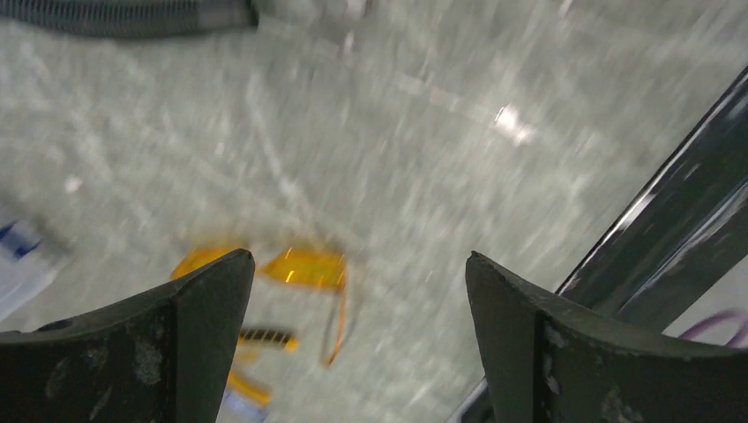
- What's the distance to the black ribbed hose from the camera position?
[1] 0.834 m
[2] 0.357 m
[3] 0.546 m
[4] 0.234 m
- 4
- The black ribbed hose - right of the hand or not?
[1] No
[2] Yes
- 1
